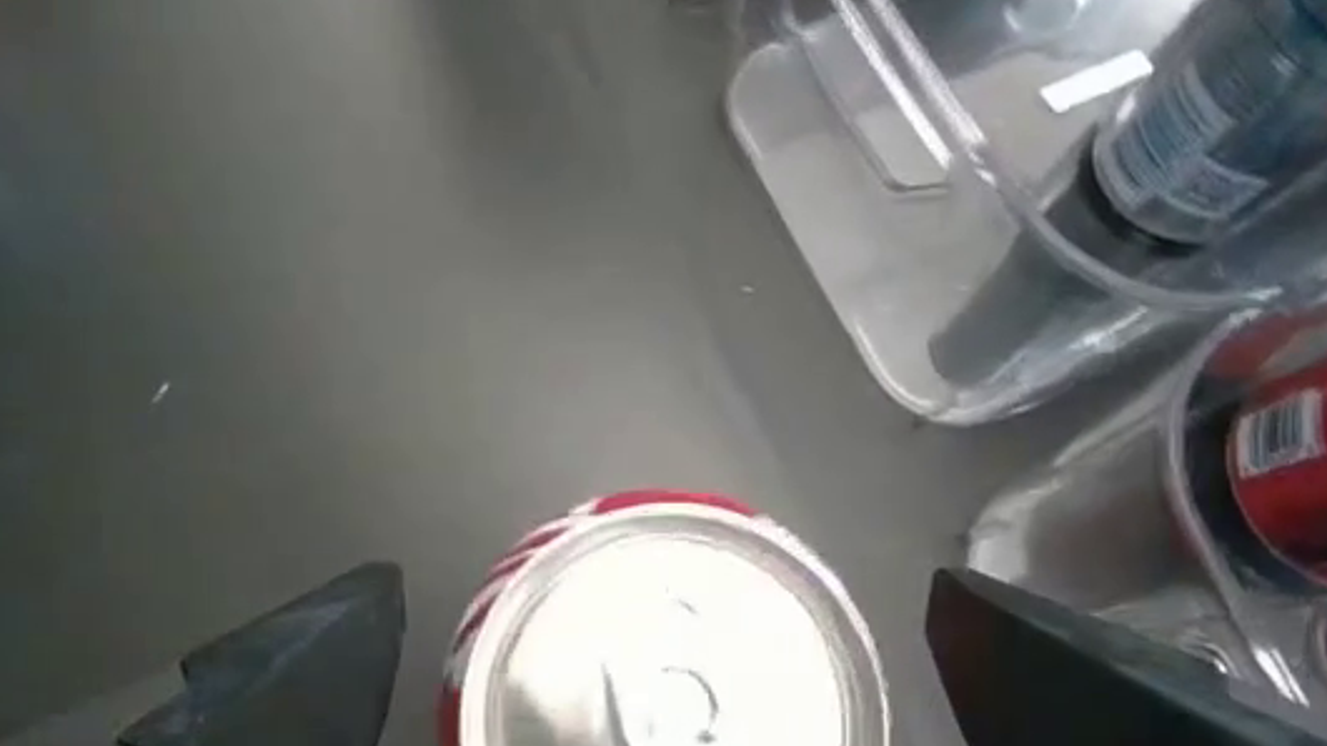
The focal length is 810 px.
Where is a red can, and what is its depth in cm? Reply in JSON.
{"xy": [1308, 439], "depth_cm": 19.7}
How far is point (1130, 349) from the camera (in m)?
0.24
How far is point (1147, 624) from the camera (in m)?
0.22
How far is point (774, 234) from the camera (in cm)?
25.9
